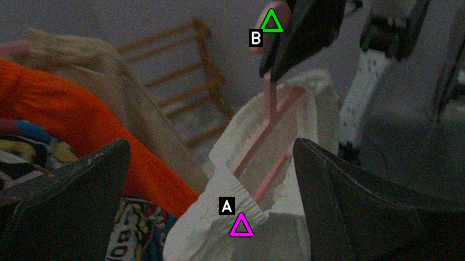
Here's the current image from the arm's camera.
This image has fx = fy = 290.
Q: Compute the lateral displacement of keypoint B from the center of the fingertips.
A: Right by 44mm.
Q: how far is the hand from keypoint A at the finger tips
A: 101mm.
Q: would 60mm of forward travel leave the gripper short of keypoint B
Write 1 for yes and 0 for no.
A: 1
